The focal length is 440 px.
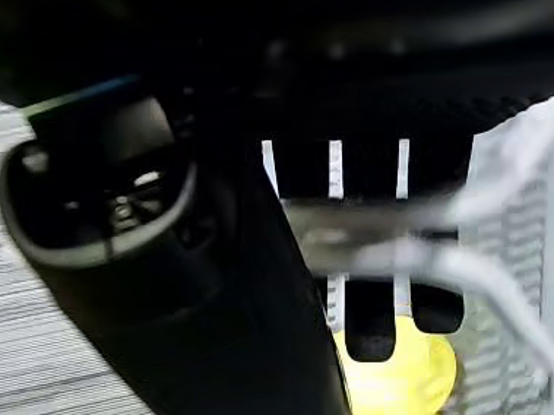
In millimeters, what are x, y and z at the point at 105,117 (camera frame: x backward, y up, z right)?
(-59, 10, -20)

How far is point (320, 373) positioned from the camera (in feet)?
0.250

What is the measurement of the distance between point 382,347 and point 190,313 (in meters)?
0.088

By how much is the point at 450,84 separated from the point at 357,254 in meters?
0.061

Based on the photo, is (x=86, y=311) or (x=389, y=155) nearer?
(x=86, y=311)

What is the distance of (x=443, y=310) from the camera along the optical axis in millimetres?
118

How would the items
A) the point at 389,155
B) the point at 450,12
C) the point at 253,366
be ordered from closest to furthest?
the point at 450,12 → the point at 253,366 → the point at 389,155

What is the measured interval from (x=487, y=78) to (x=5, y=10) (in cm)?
5.2

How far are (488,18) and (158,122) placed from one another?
0.039m

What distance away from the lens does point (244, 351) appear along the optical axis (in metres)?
0.065

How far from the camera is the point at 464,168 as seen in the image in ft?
0.335

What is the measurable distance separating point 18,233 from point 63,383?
700mm

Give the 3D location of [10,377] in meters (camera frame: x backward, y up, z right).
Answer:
(-0.668, -0.250, -0.384)

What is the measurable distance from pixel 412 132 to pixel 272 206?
24mm

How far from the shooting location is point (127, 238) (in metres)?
0.055

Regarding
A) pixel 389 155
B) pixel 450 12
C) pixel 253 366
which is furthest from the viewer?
pixel 389 155

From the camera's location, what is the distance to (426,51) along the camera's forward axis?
0.165 feet

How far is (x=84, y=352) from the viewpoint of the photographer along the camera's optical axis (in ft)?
2.200

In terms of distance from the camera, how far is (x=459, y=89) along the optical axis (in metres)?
0.054

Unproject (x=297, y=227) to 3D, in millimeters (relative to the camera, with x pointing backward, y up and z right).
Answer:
(-108, -5, 5)

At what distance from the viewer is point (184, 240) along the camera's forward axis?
0.055 m

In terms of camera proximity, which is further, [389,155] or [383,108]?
[389,155]

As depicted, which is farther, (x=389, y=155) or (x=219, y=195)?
(x=389, y=155)
